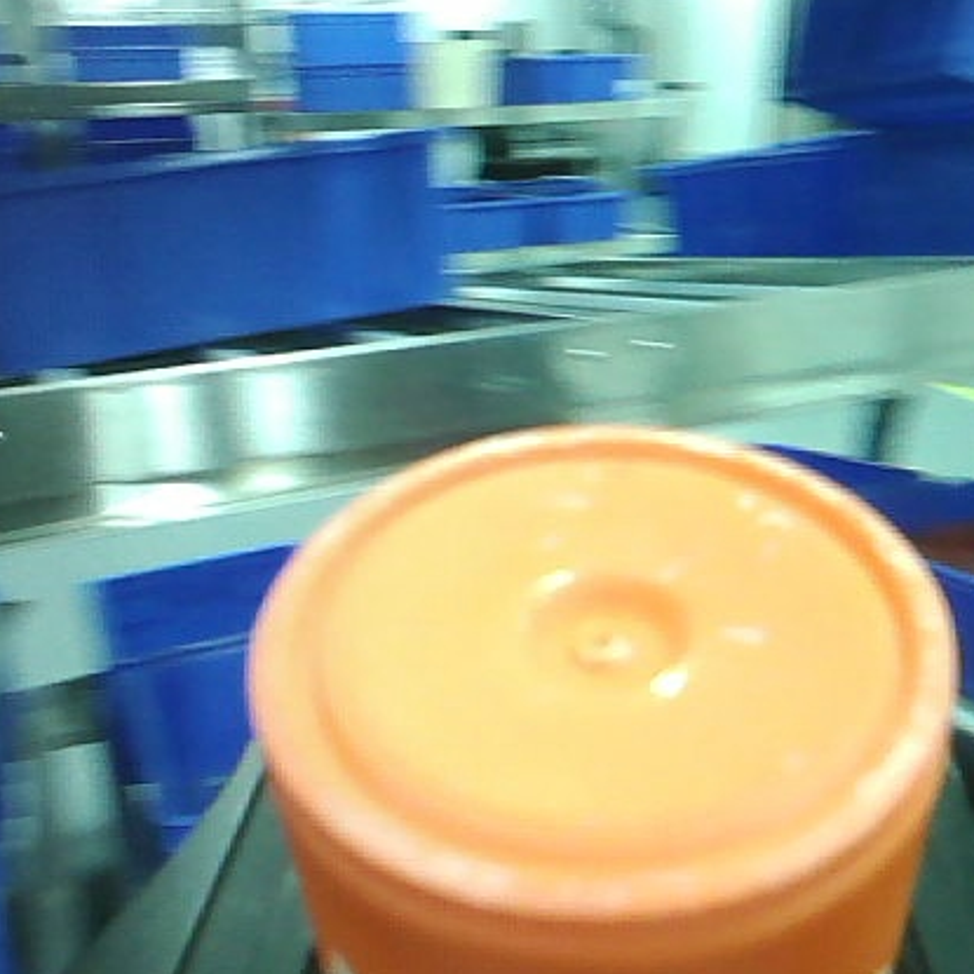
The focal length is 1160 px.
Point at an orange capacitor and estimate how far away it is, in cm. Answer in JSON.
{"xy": [599, 681], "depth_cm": 7.8}
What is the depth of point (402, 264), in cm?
117.4
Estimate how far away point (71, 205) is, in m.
0.950
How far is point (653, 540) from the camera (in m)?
0.087
